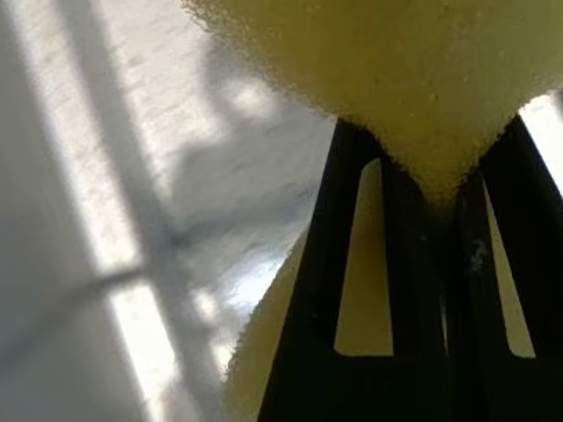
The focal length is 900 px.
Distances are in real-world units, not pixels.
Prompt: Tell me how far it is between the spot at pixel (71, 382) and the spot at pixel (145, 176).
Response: About 85 millimetres.

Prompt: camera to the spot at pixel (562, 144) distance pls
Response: About 330 millimetres.

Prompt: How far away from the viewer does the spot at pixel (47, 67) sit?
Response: About 379 millimetres.

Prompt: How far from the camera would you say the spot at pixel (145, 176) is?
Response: About 375 millimetres.

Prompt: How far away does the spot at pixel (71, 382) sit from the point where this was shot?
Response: About 355 millimetres.

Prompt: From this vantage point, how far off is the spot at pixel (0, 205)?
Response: About 351 millimetres.

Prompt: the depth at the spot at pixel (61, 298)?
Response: About 363 millimetres.

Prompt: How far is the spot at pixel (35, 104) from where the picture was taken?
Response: About 379 millimetres.

